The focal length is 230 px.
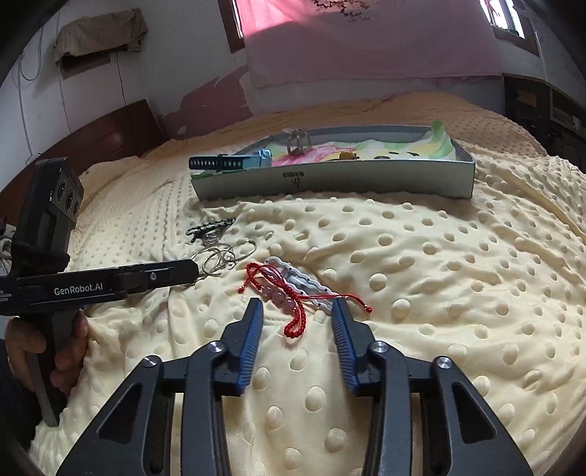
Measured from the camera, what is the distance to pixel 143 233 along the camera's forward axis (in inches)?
10.81

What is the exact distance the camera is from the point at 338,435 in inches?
2.63

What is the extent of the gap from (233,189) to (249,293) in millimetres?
167

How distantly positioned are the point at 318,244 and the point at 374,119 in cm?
81.7

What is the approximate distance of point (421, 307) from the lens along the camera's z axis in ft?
0.325

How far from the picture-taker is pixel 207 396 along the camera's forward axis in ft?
0.171

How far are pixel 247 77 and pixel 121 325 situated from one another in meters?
1.377

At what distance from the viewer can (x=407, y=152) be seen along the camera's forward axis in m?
0.296

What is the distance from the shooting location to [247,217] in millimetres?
212

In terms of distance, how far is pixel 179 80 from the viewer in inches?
43.75

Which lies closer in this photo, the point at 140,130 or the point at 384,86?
the point at 384,86

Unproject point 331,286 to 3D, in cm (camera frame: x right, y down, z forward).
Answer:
(2.2, 2.3, 13.0)

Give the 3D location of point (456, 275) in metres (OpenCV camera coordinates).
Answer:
(0.092, 0.016, 0.103)

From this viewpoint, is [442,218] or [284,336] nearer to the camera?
[284,336]

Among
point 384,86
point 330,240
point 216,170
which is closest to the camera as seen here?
point 330,240

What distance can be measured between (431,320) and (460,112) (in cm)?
68.1

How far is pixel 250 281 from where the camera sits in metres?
0.145
